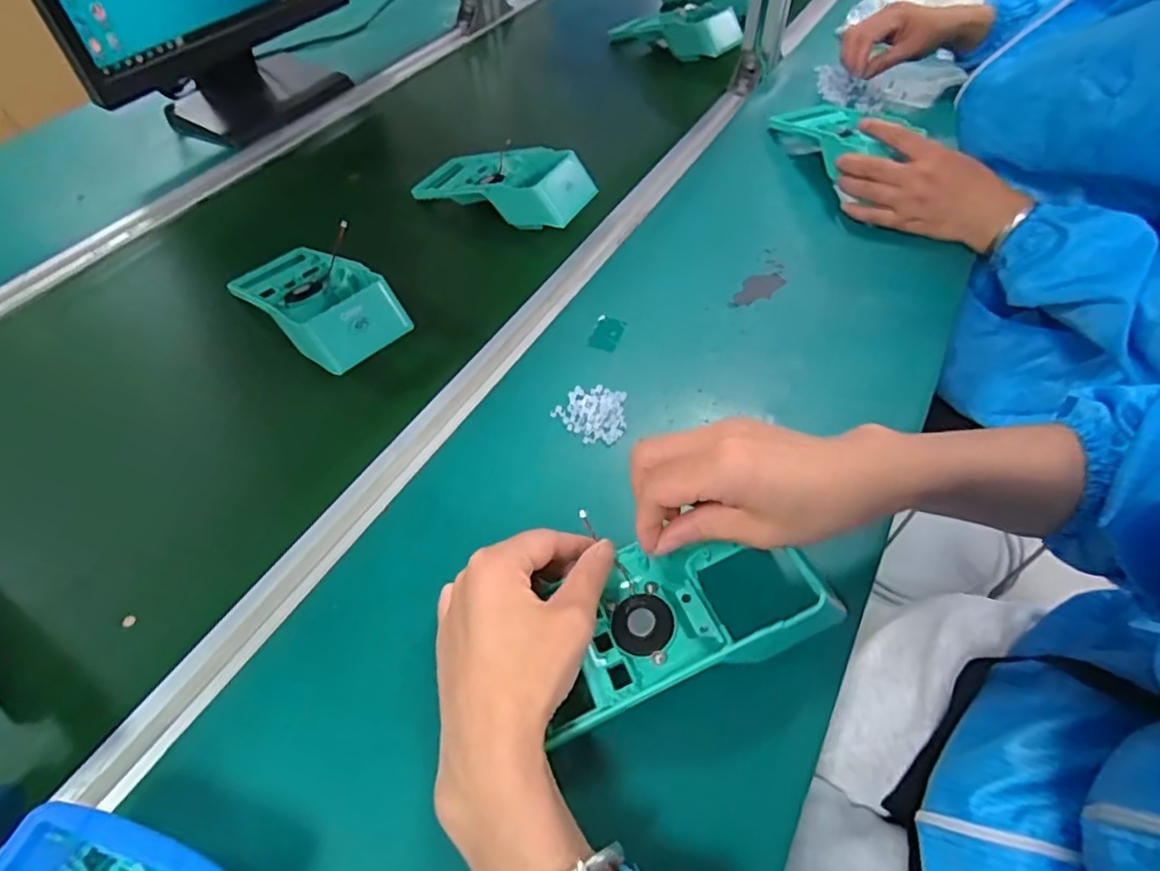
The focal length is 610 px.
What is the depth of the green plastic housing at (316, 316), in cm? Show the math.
Endpoints: (227, 285), (412, 328)
Actual size ~ 16.3 cm
Apparent size = sqrt((412 - 227)**2 + (328 - 285)**2) = 190 px
Depth = focal length * actual size / apparent size = 610 * 16.3 / 190 = 52.3 cm
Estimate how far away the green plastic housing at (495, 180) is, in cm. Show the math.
Endpoints: (412, 188), (597, 188)
Actual size ~ 19.3 cm
Apparent size = 597 - 412 = 185 px
Depth = focal length * actual size / apparent size = 610 * 19.3 / 185 = 63.6 cm
